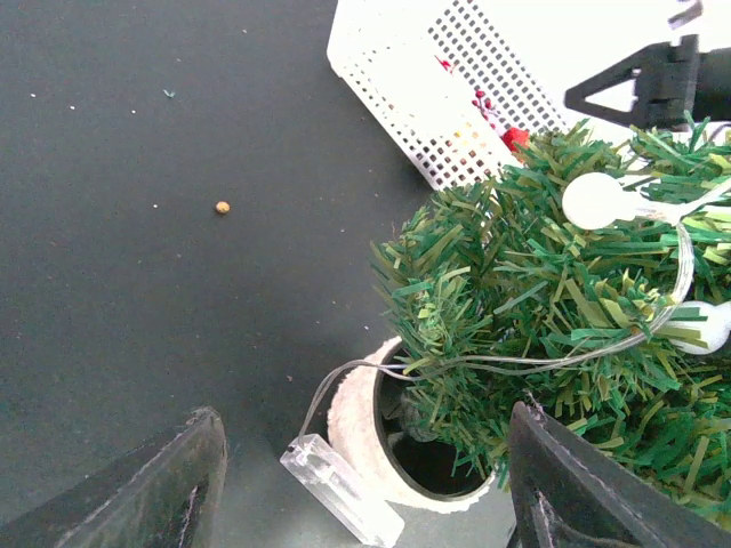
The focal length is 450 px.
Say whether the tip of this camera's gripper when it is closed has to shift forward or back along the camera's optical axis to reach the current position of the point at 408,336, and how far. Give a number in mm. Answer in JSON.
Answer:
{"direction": "forward", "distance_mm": 69}

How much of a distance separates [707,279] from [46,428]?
277mm

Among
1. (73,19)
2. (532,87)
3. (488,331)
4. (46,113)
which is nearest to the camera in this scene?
(488,331)

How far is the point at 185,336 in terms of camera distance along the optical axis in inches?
10.51

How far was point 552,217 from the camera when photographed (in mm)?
144

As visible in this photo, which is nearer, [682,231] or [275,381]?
[682,231]

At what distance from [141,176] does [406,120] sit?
0.785ft

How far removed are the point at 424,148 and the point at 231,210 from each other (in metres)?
0.20

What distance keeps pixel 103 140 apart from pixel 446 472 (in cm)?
30.1

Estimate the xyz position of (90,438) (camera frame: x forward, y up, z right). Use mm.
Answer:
(221, -81, -138)

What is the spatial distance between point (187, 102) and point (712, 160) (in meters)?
0.33

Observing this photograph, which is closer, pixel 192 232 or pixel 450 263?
pixel 450 263

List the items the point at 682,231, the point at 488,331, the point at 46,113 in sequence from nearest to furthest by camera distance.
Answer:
the point at 682,231 → the point at 488,331 → the point at 46,113

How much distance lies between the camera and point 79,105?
0.944 feet

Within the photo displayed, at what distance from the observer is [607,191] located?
119 millimetres

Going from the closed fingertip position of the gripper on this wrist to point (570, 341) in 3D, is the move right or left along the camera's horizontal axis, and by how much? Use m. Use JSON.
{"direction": "right", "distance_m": 0.055}

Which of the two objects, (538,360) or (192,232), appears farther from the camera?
(192,232)

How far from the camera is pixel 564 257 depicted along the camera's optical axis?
5.25 inches

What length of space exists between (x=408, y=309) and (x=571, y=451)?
8.3cm

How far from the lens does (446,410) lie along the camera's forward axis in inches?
7.18

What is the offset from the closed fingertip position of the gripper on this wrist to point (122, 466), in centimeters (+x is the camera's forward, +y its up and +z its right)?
(-3.0, 0.5, -3.7)

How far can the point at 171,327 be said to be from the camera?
0.26 meters

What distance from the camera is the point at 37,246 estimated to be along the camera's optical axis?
242mm

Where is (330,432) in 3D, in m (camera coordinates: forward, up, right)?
(0.279, -0.097, -0.023)

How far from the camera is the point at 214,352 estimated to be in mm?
273

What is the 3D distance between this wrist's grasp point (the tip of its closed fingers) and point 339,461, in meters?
0.17

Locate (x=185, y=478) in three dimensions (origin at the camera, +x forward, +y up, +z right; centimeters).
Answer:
(7.6, -3.5, -3.1)
